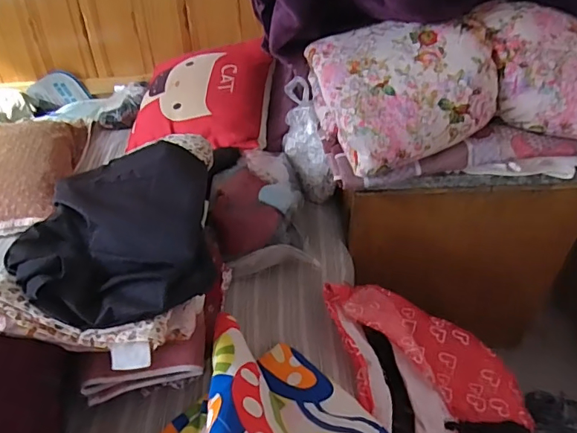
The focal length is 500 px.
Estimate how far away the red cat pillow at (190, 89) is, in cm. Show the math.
Opposite edges: (142, 100), (269, 100)
Actual span ≈ 29.2 cm
Span in the image = 269 - 142 = 127 px
Depth = focal length × actual span / span in the image = 500 × 29.2 / 127 = 115.0 cm
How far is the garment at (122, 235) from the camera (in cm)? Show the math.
Opposite edges: (4, 266), (216, 268)
Actual span ≈ 28.8 cm
Span in the image = √((216 - 4)² + (268 - 266)²) = 212 px
Depth = focal length × actual span / span in the image = 500 × 28.8 / 212 = 67.9 cm
